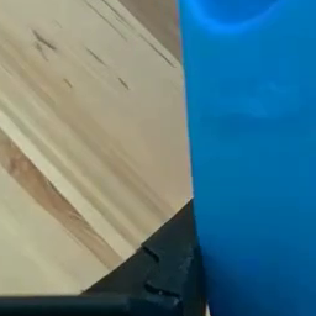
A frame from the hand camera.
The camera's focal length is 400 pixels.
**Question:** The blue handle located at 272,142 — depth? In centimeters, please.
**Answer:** 6.3 cm

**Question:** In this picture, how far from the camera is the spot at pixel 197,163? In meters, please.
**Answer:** 0.074 m

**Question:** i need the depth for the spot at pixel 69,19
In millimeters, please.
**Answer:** 170 mm

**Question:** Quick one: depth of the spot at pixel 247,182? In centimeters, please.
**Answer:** 6.8 cm

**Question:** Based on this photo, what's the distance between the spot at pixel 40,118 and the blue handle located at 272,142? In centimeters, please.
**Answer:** 14.9 cm

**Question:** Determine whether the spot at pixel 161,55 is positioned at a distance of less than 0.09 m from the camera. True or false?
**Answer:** false

